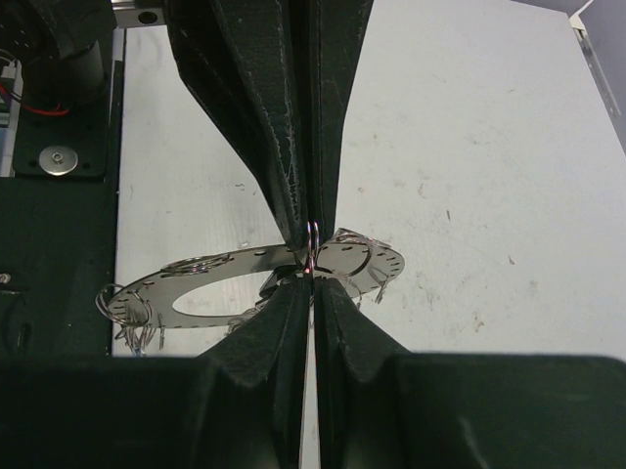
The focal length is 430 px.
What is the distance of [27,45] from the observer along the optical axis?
30.2cm

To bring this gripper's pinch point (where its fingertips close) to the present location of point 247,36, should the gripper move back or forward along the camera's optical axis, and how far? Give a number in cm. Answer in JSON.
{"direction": "back", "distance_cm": 4.7}

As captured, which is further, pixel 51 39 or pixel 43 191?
pixel 43 191

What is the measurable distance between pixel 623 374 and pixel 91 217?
39.3 centimetres

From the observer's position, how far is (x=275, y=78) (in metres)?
0.11

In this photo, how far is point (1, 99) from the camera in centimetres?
36.8

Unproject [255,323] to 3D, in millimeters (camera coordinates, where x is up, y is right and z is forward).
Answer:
(-21, -13, 98)

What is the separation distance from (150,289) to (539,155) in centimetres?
57.2

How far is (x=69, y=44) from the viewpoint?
0.983 ft

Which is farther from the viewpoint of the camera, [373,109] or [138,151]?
[373,109]

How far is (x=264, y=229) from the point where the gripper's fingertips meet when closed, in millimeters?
265

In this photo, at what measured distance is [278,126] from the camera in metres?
0.12

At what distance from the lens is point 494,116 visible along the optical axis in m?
0.58

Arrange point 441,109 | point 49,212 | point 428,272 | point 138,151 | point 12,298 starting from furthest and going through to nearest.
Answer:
1. point 441,109
2. point 428,272
3. point 138,151
4. point 49,212
5. point 12,298

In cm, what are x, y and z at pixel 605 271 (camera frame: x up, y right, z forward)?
(-4.7, 37.8, 53.6)

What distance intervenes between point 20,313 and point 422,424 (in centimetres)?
37.0

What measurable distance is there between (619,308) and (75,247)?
0.61 m

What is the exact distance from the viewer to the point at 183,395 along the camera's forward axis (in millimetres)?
36

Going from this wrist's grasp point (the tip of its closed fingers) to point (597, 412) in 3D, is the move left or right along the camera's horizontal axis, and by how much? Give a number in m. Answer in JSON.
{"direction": "right", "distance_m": 0.022}

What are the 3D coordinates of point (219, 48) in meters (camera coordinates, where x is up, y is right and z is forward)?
(0.056, -0.028, 0.128)

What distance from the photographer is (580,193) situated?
574 mm

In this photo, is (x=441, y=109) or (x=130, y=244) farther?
(x=441, y=109)

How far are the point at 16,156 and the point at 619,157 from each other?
77.1cm

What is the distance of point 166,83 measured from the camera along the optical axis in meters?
0.44

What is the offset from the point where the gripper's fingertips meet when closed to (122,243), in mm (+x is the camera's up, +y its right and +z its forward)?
(10, -162, 214)

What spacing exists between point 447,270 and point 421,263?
0.106 ft

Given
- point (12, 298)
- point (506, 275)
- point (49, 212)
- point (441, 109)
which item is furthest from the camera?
point (441, 109)
